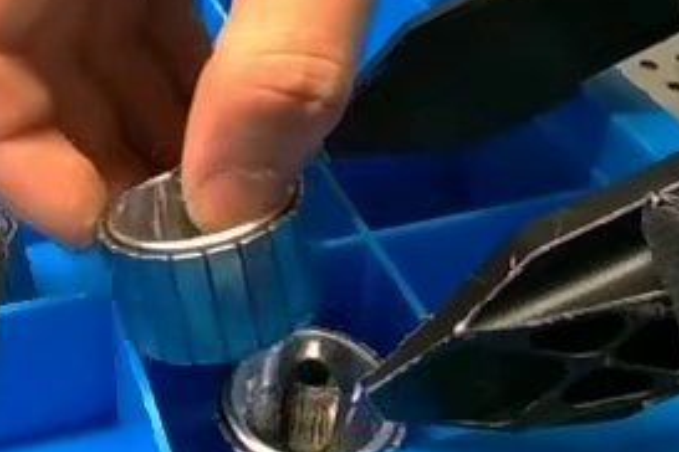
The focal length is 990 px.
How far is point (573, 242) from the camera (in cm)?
11.1
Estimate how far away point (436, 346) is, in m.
0.113
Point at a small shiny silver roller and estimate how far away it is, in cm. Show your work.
Position in the image: (200, 299)
Edge pixels: (112, 283), (306, 249)
Apparent size = sqrt((306 - 112)^2 + (283 - 249)^2) = 197 px
Actual size: about 3.1 cm
Depth = focal length * actual size / apparent size = 990 * 3.1 / 197 = 15.6 cm
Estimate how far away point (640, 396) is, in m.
0.114
